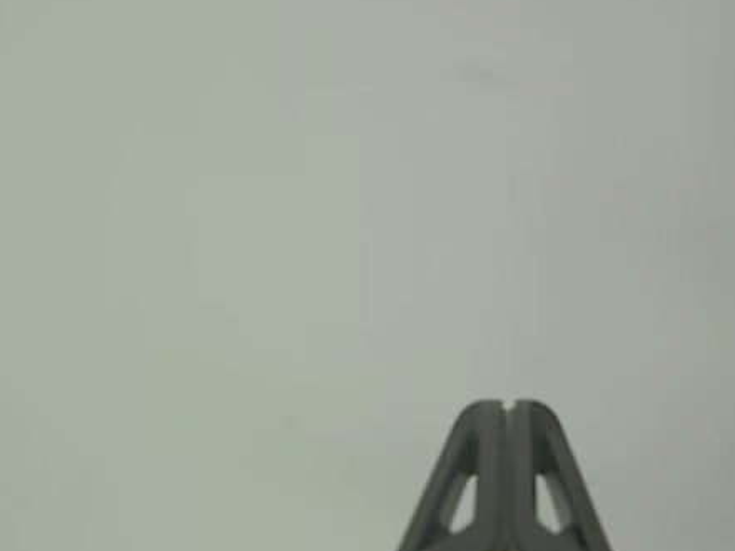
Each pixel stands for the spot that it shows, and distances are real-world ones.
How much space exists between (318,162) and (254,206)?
0.055m

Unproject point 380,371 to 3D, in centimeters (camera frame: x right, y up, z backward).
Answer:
(0.6, -7.5, -63.4)

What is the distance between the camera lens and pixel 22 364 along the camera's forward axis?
663 millimetres

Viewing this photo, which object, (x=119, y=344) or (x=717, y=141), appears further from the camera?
(x=119, y=344)

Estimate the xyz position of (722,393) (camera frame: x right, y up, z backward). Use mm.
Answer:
(278, -92, -610)

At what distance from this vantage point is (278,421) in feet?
2.165

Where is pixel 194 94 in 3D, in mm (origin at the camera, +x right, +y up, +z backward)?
(-110, 114, -569)

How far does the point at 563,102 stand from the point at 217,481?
1.345ft

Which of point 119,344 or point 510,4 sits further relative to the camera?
point 119,344

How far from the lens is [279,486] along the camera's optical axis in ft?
2.247

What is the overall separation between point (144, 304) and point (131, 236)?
0.171 feet

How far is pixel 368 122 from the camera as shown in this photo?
563 mm

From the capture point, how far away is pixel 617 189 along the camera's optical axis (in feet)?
1.834

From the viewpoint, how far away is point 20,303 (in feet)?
2.105

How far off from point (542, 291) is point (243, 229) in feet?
0.711

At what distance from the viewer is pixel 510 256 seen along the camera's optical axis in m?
0.585

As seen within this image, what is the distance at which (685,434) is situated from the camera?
627 millimetres

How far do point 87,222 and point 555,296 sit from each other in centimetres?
33.2

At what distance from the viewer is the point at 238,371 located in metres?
0.647

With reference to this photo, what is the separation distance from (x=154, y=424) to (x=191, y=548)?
0.421ft
